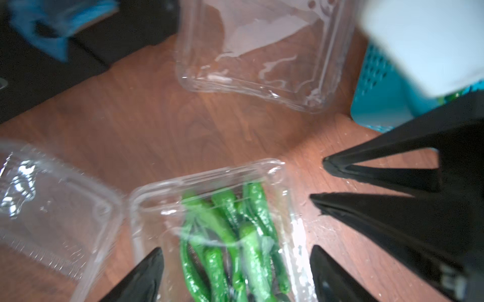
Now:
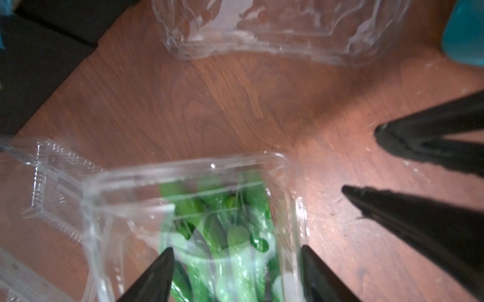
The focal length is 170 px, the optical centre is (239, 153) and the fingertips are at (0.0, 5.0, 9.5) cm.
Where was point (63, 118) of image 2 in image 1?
[53, 125]
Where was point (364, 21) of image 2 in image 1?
[314, 88]
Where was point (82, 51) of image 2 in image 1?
[96, 69]
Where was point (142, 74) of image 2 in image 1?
[152, 97]
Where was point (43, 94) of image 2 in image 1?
[38, 99]
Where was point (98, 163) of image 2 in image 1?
[88, 170]
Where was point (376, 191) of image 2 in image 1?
[328, 193]
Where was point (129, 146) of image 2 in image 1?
[127, 156]
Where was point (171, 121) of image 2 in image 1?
[174, 137]
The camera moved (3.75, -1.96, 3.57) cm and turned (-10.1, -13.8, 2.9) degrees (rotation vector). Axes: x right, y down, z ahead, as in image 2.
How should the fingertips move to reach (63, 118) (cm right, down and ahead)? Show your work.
In image 1: (53, 125)
Lens distortion: small
Corrected for the turn = (53, 125) rotated by (10.1, 13.8, -2.9) degrees = (119, 109)
Disparity in x = 119 - 63 = 56 px
Pixels from centre = 119 - 239 = -120 px
Depth = (focal length * move right - pixels from centre * move ahead) / disparity = (170 * 3.75 - (-120) * 3.57) / 56 = (637.5 - (-428.4)) / 56 = 1065.9 / 56 = 19.0 cm
Right of the camera: about -19.8 cm
Down from the camera: about -3.7 cm
From the fingertips = (right, down, depth) - fingertips = (-19.8, -3.7, 19.0) - (0.0, 5.0, 9.5) = (-19.8, -8.7, 9.5) cm
Between the fingers? no
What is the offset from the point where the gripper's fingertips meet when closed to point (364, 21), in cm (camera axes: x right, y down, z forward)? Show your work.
In image 1: (314, 88)
Lens distortion: small
Corrected for the turn = (314, 88) rotated by (10.1, 13.8, -2.9) degrees = (376, 30)
Disparity in x = 376 - 364 = 12 px
Pixels from centre = 376 - 239 = 137 px
Depth = (focal length * move right - pixels from centre * move ahead) / disparity = (170 * 3.75 - 137 * 3.57) / 12 = (637.5 - 489.09) / 12 = 148.41 / 12 = 12.4 cm
Right of the camera: about 9.1 cm
Down from the camera: about -9.1 cm
From the fingertips = (right, down, depth) - fingertips = (9.1, -9.1, 12.4) - (0.0, 5.0, 9.5) = (9.1, -14.1, 2.9) cm
Between the fingers? no
